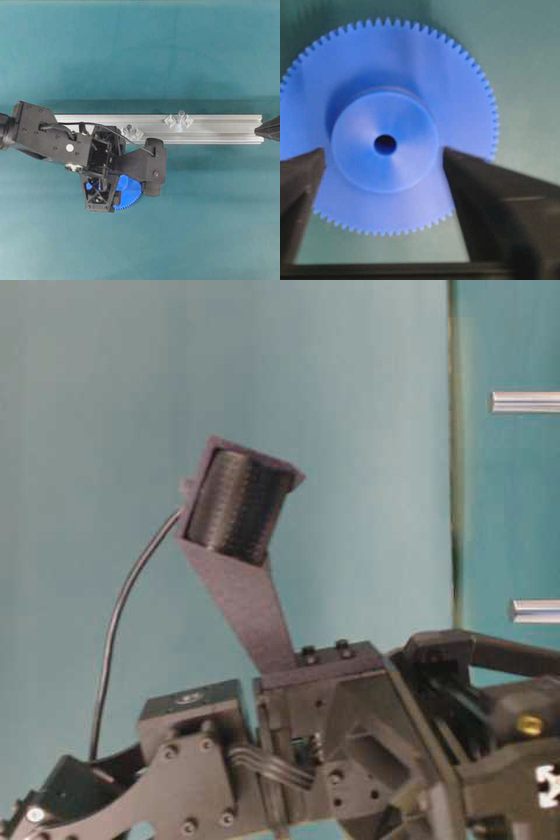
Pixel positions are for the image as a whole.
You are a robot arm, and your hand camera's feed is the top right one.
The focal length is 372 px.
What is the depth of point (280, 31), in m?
0.20
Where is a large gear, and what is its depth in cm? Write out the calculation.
Location: (386, 175)
Edges: (316, 212), (448, 37)
Span in the image = √((448 - 316)² + (212 - 37)²) = 219 px
Actual span ≈ 12.6 cm
Depth = focal length × actual span / span in the image = 372 × 12.6 / 219 = 21.4 cm
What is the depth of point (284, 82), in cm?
19.8
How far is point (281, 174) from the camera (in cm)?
12.6
